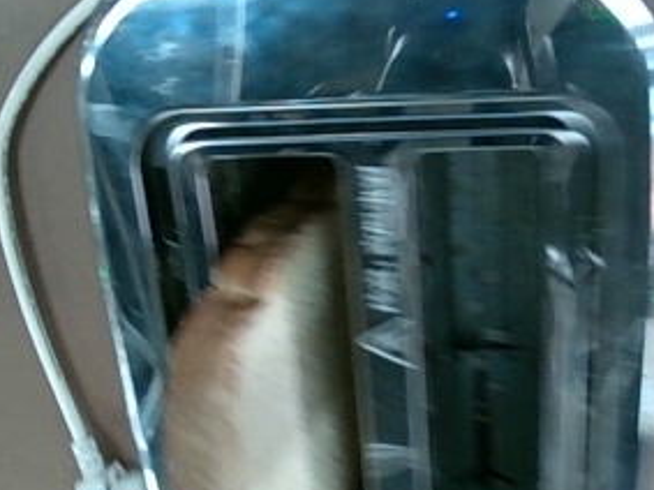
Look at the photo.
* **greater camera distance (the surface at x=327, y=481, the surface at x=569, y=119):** the surface at x=327, y=481
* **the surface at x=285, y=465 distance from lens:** 9.1 inches
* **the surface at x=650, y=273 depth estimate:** 8.9 inches
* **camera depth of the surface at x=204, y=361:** 8.3 inches
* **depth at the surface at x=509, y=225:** 9.0 inches
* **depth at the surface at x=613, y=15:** 7.9 inches
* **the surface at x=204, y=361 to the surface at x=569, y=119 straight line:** 4.1 inches
